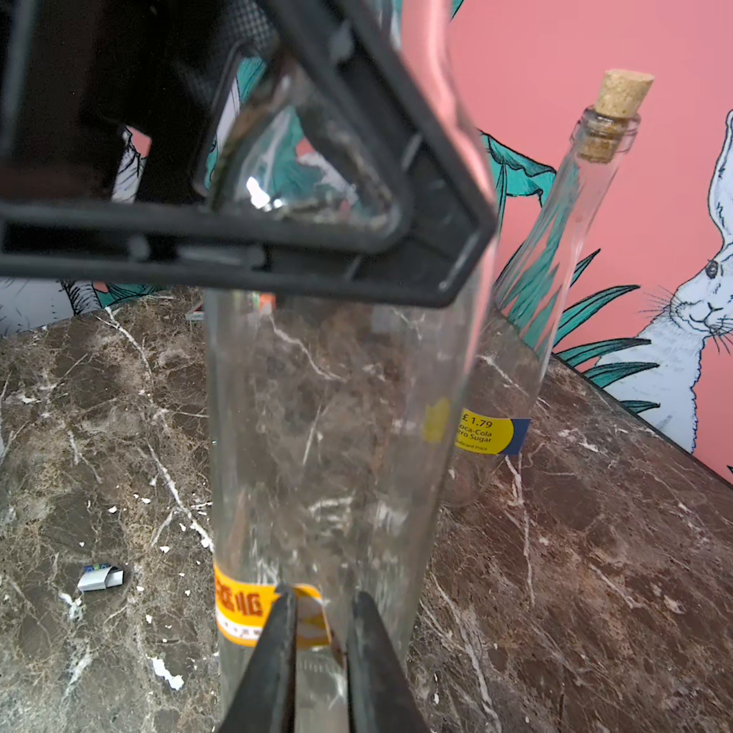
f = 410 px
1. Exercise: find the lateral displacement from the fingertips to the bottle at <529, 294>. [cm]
right: 13.8 centimeters
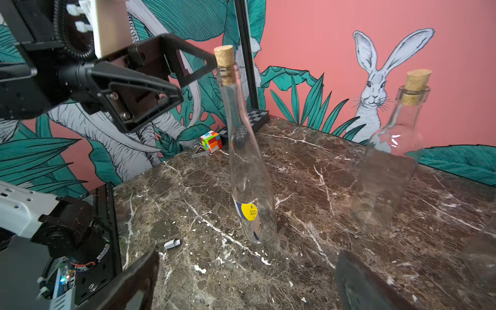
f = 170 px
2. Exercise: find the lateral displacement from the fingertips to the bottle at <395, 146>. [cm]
right: 20.5 centimeters
